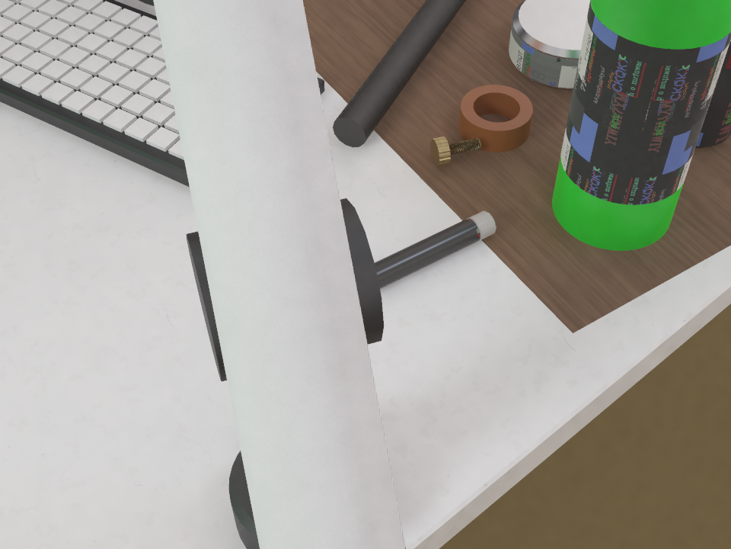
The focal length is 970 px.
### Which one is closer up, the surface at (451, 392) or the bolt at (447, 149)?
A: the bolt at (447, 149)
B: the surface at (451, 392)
B: the surface at (451, 392)

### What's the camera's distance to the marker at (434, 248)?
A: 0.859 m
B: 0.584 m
B: 0.584 m

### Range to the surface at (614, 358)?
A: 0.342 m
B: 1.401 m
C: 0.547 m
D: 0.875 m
C: 0.547 m

